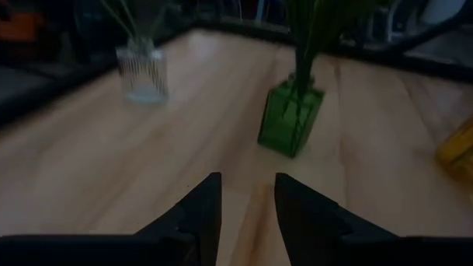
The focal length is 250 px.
1. Does the green vase near (290, 113) appear on the left or right relative to the tool tip?
Right!
2. Where does the yellow vase near (456, 150) sit laterally compared with the fingertips? Measure in millimetres.
Around 269 mm to the right.
3. What advance is still needed to bring the fingertips level with the green vase near (290, 113)? Measure in millimetres.
It's 179 mm.
